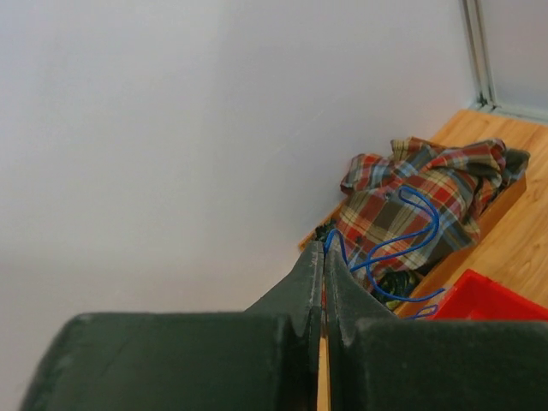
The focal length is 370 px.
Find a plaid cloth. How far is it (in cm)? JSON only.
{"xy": [460, 175], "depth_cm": 55.6}
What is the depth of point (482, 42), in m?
0.787
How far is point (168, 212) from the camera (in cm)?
56.1
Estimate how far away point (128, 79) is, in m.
0.467
